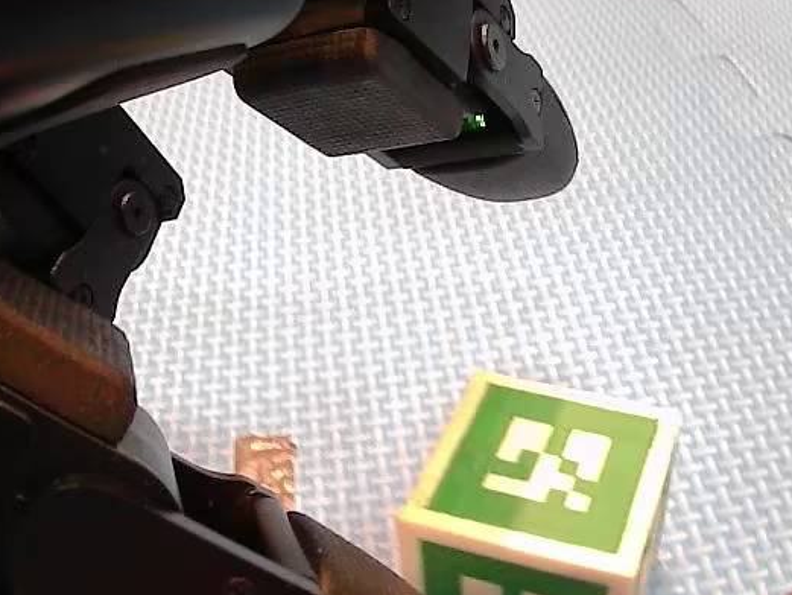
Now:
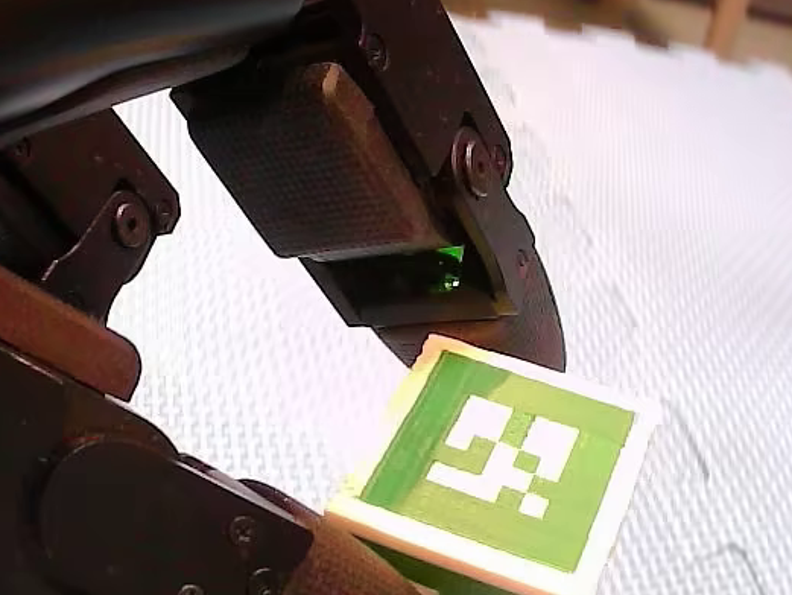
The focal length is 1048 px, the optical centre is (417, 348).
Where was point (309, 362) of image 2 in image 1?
[430, 235]
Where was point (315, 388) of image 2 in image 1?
[439, 260]
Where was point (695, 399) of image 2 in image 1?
out of view
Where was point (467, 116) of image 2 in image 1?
moved
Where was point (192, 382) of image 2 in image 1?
[296, 278]
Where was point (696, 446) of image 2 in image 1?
out of view
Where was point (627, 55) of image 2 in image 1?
out of view
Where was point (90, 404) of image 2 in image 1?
on the gripper
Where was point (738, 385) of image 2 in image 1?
out of view
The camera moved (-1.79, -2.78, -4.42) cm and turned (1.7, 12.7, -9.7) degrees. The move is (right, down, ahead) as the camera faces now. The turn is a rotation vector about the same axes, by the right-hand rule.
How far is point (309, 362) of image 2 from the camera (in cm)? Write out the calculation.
Match in image 1: (430, 235)
Lens distortion: small
Without the rotation = (430, 235) rotated by (-1.7, -12.7, 9.7) degrees = (213, 248)
Disparity in y = 248 - 362 = -114 px
Pixels from centre = 248 - 348 = -100 px
Depth = (focal length * move down - pixels from centre * move ahead) / disparity = (1048 * (-2.78) - (-100) * (-4.42)) / (-114) = (-2913.44 - 442) / (-114) = -3355.44 / (-114) = 29.4 cm
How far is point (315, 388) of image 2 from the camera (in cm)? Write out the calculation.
Match in image 1: (439, 260)
Lens distortion: small
Without the rotation = (439, 260) rotated by (-1.7, -12.7, 9.7) degrees = (217, 275)
Disparity in y = 275 - 388 = -113 px
Pixels from centre = 275 - 348 = -73 px
Depth = (focal length * move down - pixels from centre * move ahead) / disparity = (1048 * (-2.78) - (-73) * (-4.42)) / (-113) = (-2913.44 - 322.66) / (-113) = -3236.1 / (-113) = 28.6 cm
